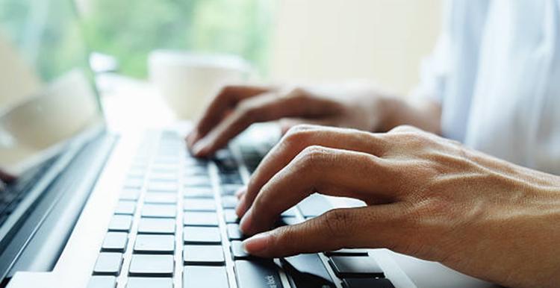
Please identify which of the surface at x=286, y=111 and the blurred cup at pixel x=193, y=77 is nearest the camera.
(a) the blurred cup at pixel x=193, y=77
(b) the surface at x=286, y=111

(b)

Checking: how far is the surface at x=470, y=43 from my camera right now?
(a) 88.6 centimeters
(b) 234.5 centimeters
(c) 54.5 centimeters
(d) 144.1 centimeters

(a)

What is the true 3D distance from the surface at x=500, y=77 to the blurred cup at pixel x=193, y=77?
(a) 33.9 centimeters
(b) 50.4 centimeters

(a)

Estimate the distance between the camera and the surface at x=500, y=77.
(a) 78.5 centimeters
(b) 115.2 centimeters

(a)

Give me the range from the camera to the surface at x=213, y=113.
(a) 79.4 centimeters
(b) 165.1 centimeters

(a)

